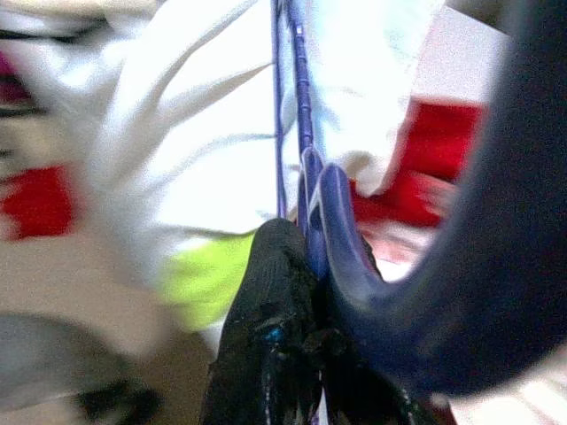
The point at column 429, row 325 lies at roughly 58mm from the camera.
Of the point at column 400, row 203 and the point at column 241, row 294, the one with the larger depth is the point at column 400, row 203.
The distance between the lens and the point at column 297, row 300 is 63mm.
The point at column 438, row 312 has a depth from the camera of 57mm.
